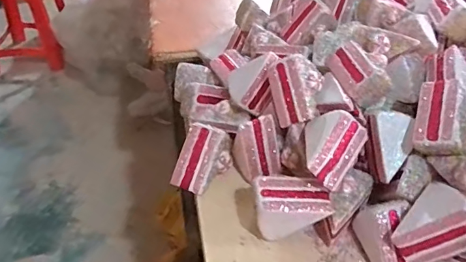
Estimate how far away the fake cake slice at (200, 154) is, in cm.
53.8
